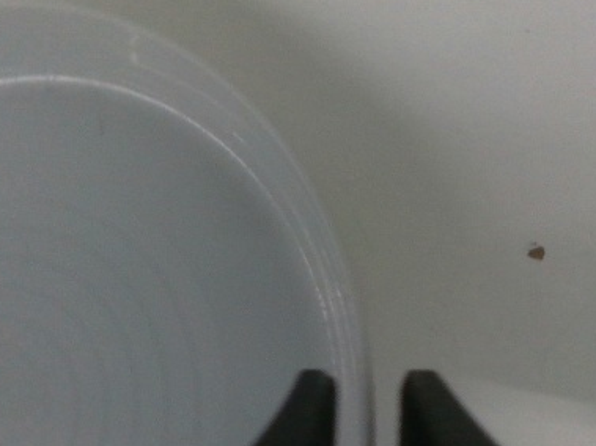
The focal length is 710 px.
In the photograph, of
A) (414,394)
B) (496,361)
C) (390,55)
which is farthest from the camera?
(390,55)

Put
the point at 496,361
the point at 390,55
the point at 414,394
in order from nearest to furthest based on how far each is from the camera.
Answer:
the point at 414,394 → the point at 496,361 → the point at 390,55

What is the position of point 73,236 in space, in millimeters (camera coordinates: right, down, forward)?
(-49, 3, 156)

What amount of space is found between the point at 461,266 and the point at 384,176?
0.025 metres

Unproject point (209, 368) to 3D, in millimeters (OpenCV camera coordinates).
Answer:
(-18, 30, 145)

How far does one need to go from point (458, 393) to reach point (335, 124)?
0.062m

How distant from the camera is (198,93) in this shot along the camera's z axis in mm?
162

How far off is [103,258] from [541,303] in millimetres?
91

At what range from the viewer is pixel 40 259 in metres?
0.157

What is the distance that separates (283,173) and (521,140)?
0.163ft

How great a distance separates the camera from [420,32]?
0.508 feet

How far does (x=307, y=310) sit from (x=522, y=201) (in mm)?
48

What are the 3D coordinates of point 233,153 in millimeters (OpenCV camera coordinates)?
(-14, -15, 153)

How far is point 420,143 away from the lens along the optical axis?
0.489 ft

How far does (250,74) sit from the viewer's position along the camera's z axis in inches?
6.42

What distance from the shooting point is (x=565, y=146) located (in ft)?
0.464

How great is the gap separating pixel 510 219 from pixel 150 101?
0.082m

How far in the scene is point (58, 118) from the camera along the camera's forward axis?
163 mm

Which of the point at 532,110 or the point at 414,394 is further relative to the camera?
the point at 532,110

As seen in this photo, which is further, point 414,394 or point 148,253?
point 148,253

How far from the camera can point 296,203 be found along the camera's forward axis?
150 mm

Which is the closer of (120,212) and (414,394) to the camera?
(414,394)

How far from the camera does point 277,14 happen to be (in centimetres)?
16.5
